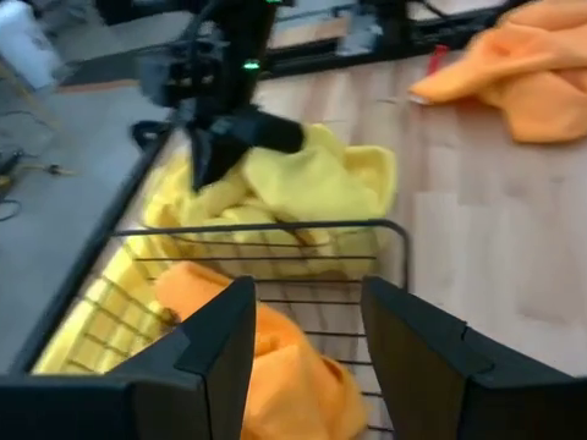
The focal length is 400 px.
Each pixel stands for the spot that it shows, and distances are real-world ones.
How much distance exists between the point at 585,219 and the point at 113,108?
3.084m

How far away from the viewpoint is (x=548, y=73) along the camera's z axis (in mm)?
434

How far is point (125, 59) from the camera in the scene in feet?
11.266

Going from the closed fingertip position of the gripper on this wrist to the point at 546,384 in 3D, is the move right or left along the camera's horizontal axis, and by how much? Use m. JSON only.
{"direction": "right", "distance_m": 0.024}

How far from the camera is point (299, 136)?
13.03 inches

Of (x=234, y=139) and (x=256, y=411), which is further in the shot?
(x=234, y=139)

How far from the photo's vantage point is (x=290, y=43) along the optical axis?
744 mm

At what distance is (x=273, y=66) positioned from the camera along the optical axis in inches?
27.59

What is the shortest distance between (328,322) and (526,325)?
16.3 centimetres

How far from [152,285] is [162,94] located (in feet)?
0.743

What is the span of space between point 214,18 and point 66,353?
14.12 inches

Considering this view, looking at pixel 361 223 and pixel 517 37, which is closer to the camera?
pixel 361 223

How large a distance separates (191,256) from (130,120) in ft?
8.586

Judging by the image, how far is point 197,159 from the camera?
1.212 ft

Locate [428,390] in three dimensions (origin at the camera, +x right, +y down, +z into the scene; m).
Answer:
(0.024, 0.030, 0.071)

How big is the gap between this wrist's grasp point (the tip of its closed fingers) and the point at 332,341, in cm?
27.1

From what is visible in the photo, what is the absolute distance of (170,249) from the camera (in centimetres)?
38.7

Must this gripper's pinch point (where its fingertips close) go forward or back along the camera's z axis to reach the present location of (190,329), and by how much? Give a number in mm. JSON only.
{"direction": "back", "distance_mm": 38}

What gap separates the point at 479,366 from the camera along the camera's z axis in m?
0.062

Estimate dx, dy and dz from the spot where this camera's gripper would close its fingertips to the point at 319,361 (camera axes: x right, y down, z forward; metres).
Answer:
(0.016, 0.091, 0.203)

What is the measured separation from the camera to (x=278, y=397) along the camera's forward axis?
0.259 metres

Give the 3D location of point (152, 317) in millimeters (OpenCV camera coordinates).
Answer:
(-153, 105, 419)

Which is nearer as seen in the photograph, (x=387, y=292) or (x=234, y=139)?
(x=387, y=292)

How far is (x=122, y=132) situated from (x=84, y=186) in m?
0.491

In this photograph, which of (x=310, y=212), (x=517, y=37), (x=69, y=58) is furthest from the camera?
(x=69, y=58)

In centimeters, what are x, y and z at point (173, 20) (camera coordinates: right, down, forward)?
(-115.0, -190.5, 371.6)

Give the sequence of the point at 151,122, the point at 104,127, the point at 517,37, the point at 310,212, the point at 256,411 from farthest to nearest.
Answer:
the point at 104,127, the point at 151,122, the point at 517,37, the point at 310,212, the point at 256,411
